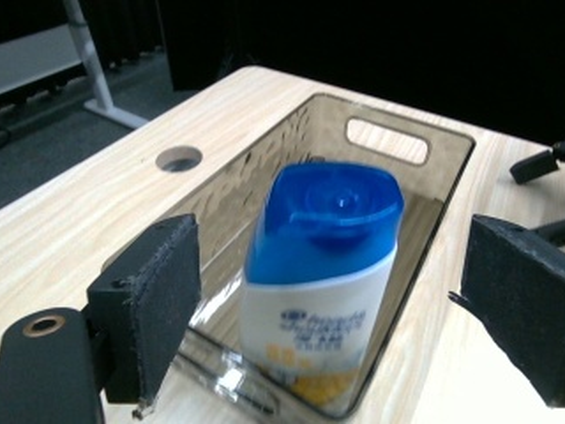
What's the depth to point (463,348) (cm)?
26.2 centimetres.
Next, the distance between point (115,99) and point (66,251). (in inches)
68.8 inches.
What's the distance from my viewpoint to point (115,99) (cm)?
185.6 centimetres.
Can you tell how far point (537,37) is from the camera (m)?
0.818 metres.
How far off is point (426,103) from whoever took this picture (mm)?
1056 millimetres.
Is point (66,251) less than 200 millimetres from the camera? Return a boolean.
False
